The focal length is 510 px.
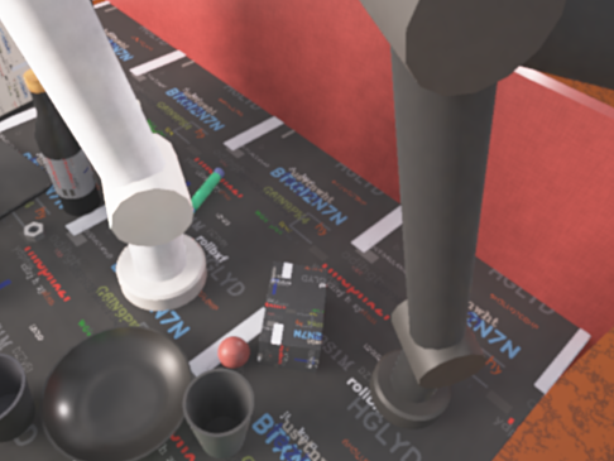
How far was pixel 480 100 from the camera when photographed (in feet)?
0.89

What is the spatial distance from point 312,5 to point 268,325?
48.9 cm

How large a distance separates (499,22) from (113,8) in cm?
124.4

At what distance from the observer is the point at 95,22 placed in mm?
431

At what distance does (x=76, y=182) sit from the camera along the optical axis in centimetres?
73.9

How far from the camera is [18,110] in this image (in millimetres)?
792

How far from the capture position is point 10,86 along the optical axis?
763 millimetres

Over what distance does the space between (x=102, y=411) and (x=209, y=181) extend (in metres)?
0.40

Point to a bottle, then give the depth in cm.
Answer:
[62,153], 69.6 cm

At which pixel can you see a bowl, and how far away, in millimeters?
(115, 395), 597 millimeters

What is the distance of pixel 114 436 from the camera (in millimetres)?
565

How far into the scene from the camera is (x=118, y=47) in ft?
3.69

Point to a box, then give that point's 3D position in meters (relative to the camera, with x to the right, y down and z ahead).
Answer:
(293, 317), at (-0.017, 0.108, 0.627)

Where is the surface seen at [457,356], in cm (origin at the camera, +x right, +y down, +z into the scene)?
(14.2, 12.0, 48.9)

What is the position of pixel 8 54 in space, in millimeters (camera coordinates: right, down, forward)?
(-440, -259, 737)

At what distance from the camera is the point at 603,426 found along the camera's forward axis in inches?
63.98

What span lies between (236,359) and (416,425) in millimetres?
224
